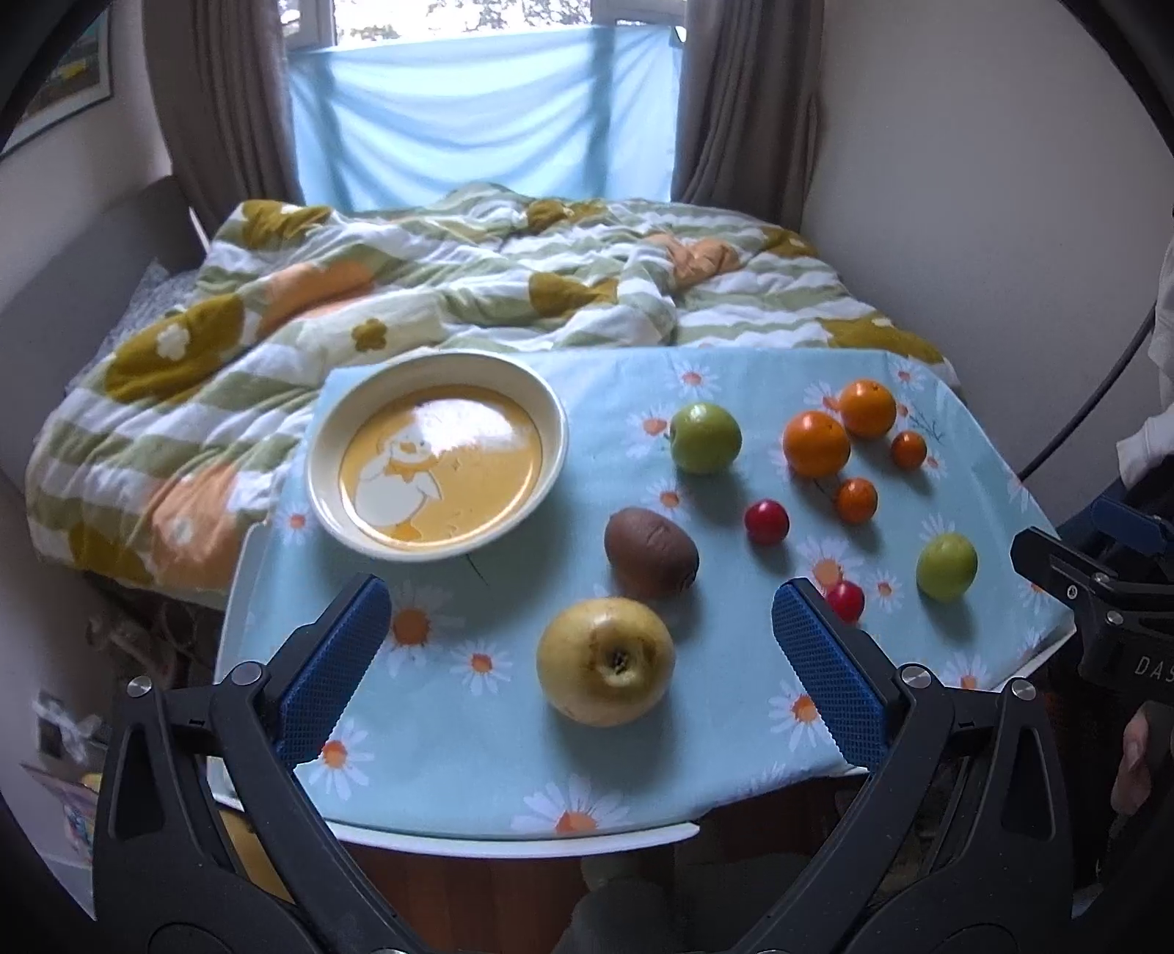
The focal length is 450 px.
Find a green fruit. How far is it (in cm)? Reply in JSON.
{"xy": [703, 432], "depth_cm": 30.8}
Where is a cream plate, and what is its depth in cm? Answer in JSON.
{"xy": [446, 448], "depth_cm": 34.1}
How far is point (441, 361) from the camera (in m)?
0.377
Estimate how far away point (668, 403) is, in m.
0.393
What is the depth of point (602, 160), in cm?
134.2
